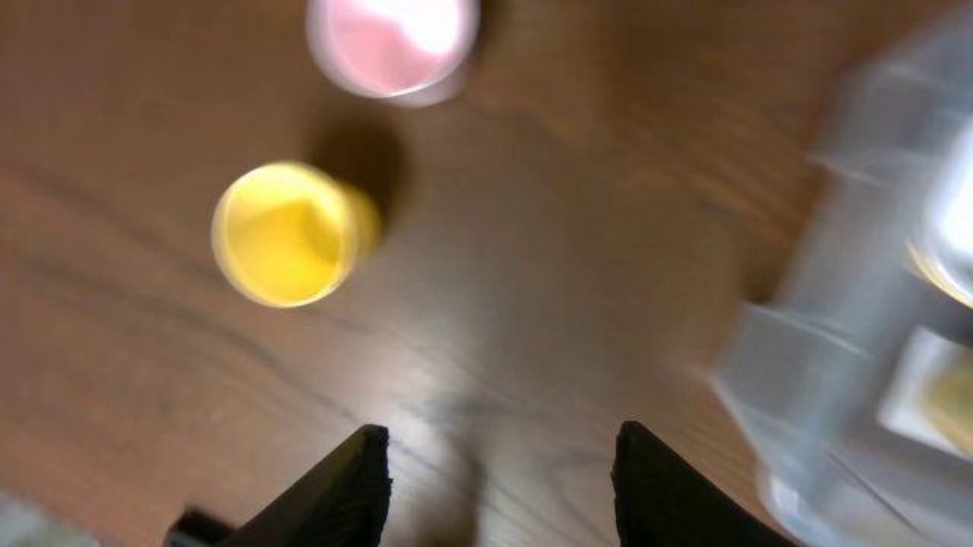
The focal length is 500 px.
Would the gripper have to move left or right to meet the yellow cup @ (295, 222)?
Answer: left
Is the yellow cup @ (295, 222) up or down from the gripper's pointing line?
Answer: Down.
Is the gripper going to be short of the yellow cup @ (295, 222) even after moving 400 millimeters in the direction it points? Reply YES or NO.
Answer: NO.
